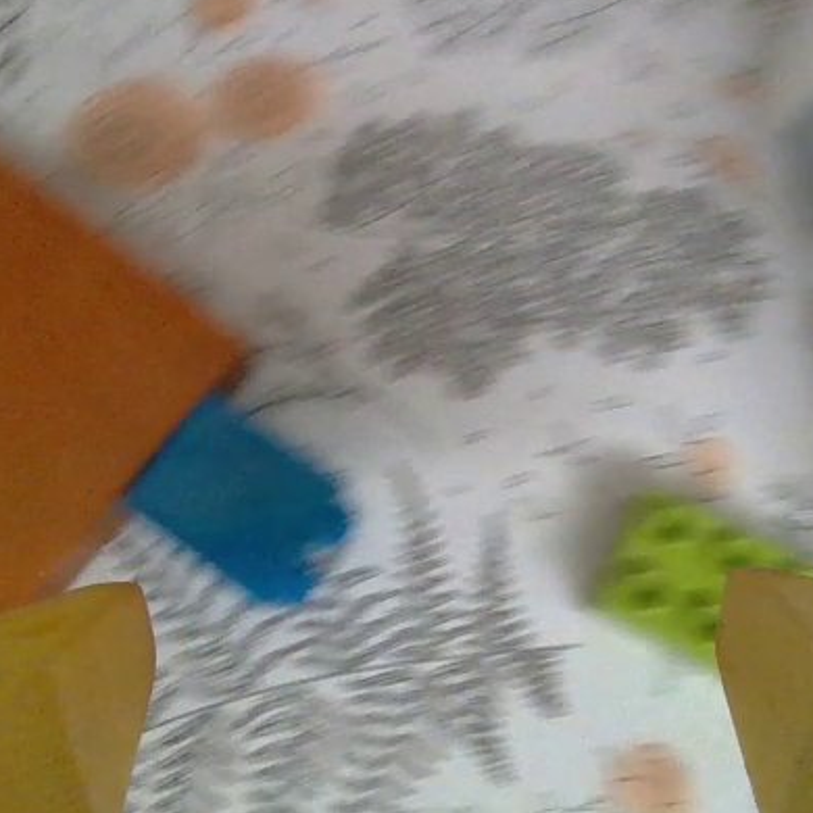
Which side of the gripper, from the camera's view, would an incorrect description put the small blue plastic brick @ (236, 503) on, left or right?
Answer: Right
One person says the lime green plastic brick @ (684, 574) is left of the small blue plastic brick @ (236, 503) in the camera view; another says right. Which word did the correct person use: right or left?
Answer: Right
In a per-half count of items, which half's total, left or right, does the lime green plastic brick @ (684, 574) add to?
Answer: Right
